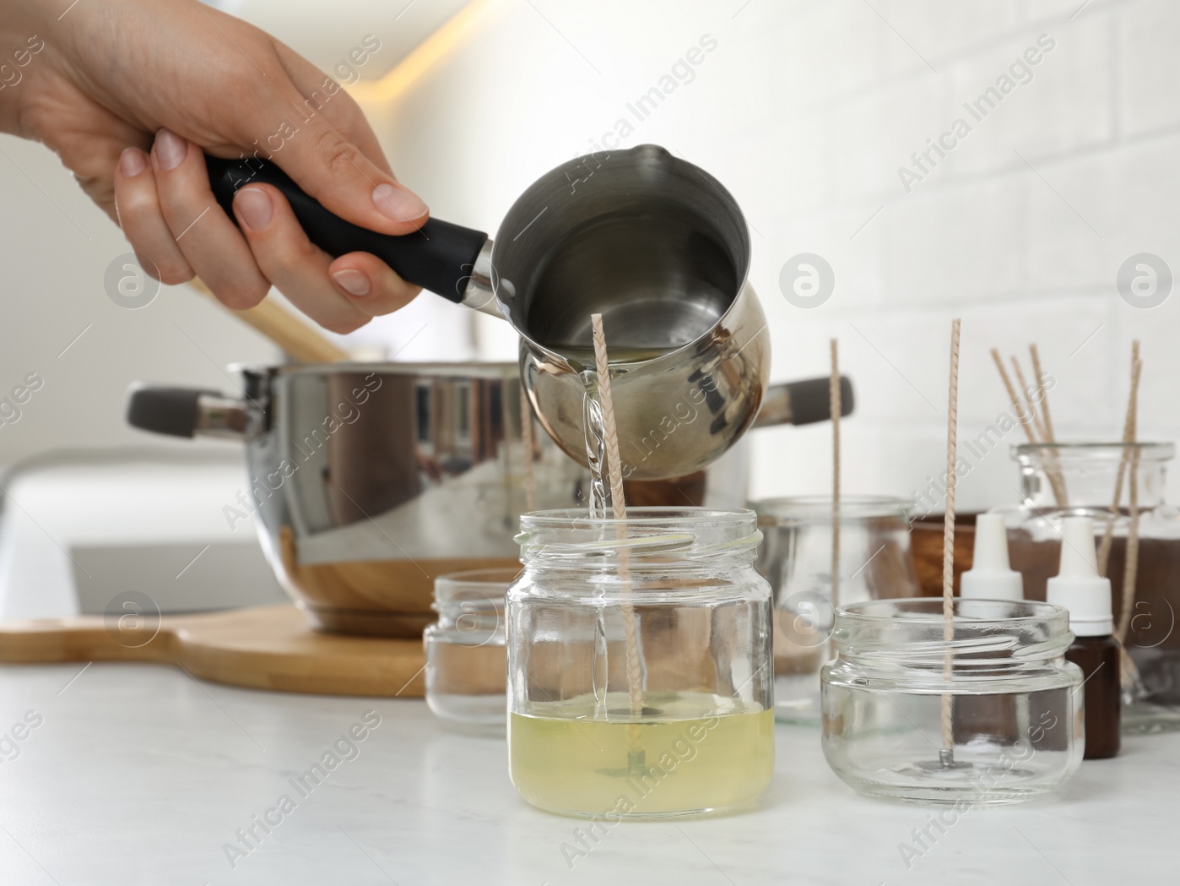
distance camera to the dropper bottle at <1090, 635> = 659 millimetres
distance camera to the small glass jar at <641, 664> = 604 millimetres
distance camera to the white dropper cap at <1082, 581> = 661 millimetres
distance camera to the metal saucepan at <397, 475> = 825 millimetres
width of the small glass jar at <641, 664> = 80 millimetres
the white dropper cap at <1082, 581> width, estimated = 20 millimetres
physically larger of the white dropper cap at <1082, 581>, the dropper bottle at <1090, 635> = the dropper bottle
